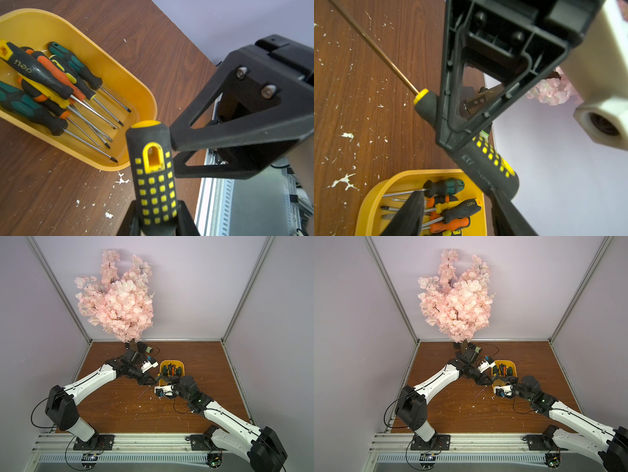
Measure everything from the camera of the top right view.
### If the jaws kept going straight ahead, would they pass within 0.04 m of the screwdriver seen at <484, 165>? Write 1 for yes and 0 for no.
1

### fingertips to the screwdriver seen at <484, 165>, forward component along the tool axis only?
0.4 in

